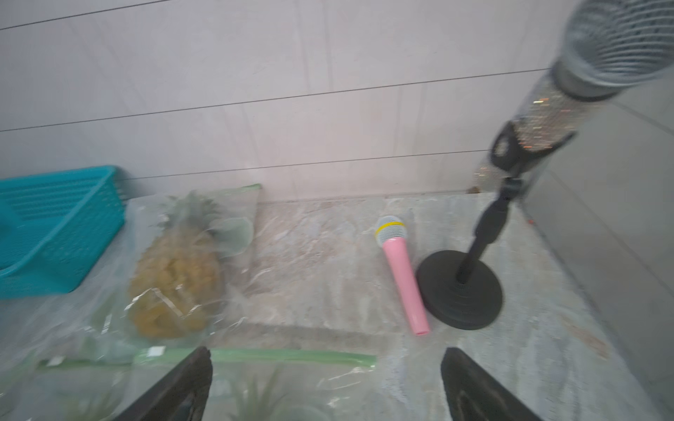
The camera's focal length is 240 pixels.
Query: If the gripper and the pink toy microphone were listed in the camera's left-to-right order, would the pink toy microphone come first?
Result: no
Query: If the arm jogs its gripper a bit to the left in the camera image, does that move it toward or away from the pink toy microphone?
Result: away from
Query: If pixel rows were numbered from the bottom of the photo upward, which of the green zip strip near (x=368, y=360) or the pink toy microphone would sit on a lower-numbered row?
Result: the green zip strip
